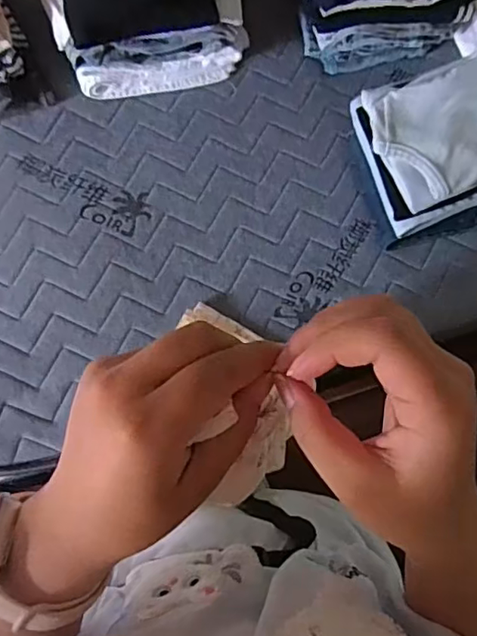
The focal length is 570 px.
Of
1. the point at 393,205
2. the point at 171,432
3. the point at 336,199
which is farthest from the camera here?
the point at 336,199

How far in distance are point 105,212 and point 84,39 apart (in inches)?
8.82

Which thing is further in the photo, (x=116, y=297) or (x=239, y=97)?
(x=239, y=97)

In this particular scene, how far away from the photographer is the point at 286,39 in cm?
98.2

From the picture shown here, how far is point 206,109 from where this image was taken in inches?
37.11

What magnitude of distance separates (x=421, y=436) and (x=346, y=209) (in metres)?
0.741

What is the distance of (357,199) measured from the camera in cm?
90.6

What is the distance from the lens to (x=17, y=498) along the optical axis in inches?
10.11

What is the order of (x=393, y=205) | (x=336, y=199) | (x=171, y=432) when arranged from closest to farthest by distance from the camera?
(x=171, y=432) → (x=393, y=205) → (x=336, y=199)

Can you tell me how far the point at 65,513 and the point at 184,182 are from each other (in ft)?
2.403

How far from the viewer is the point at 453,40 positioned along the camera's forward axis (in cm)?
98.9

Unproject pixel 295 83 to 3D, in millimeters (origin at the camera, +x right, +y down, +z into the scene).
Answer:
(96, -379, 967)

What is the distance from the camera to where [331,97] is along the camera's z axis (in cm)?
96.7

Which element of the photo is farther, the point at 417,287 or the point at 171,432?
the point at 417,287

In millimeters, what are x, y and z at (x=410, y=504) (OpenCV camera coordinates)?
(66, 71, 207)

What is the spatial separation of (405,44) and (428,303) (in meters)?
0.426

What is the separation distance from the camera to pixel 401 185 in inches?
30.80

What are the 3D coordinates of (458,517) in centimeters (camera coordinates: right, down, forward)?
(8.9, 8.0, 21.7)

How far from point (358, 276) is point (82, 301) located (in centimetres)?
41.3

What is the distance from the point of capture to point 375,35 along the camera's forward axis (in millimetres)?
926

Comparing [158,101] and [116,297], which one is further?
[158,101]

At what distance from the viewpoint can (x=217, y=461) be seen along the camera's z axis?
8.81 inches

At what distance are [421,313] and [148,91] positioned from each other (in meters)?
0.555
